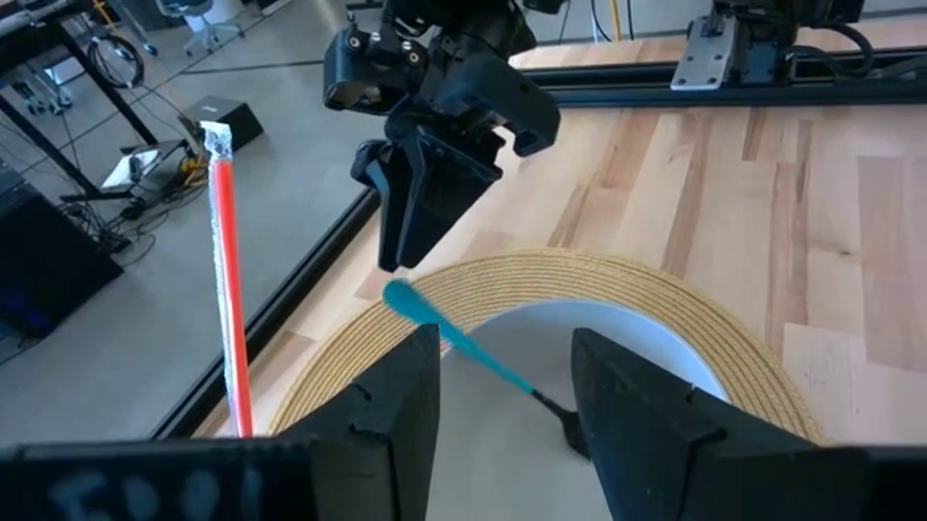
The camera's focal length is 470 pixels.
<question>Picture this frame reflected across its vertical center line. On which side of the red straw @ (226, 275), left or right, does the utensil @ (471, 352) land?
A: left
B: right</question>
<answer>A</answer>
<question>Should I advise someone starting from the utensil @ (471, 352) to search to the right in the image for the red straw @ (226, 275)?
A: no
B: yes</question>
<answer>A</answer>
